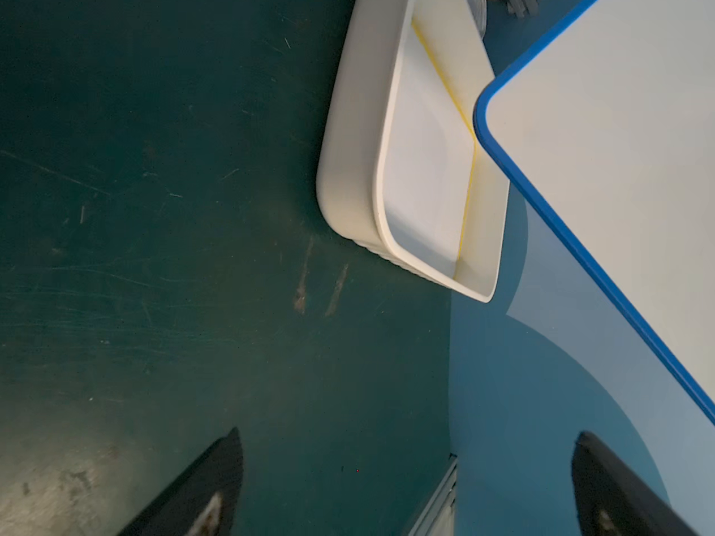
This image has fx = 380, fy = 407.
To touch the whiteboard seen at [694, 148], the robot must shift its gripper 15 cm to the right, 3 cm up and 14 cm forward.
